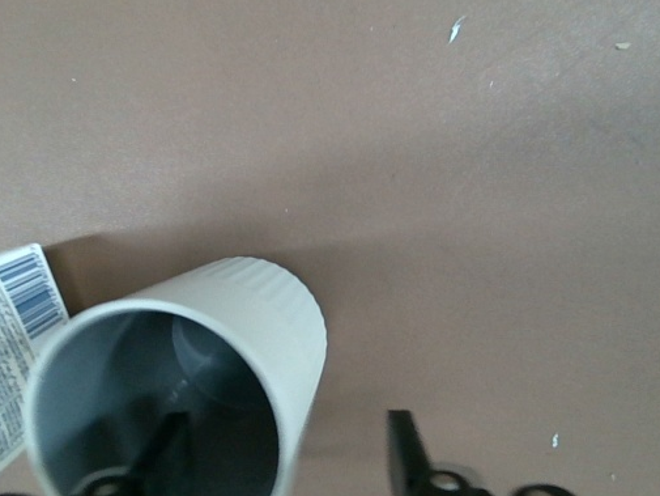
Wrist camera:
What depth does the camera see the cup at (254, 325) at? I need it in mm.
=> ~159 millimeters
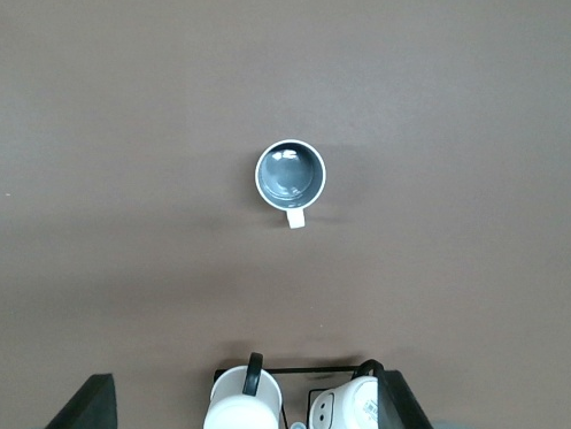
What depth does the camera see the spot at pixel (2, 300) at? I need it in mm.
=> ~630 millimeters
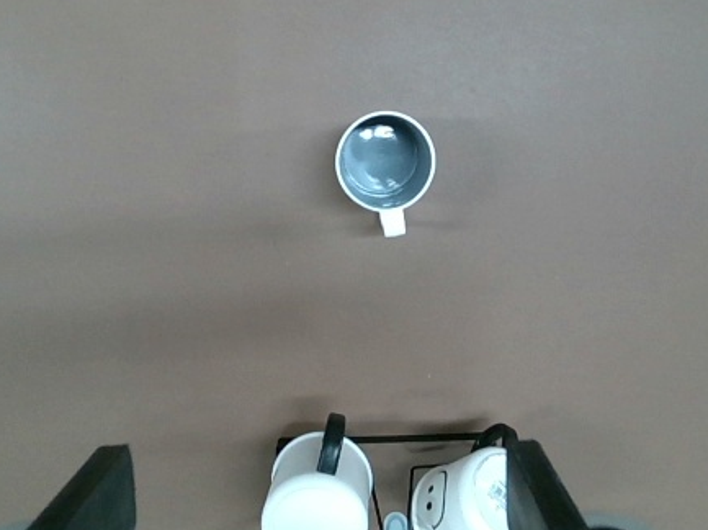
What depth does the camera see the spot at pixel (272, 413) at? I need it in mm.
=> ~668 millimeters
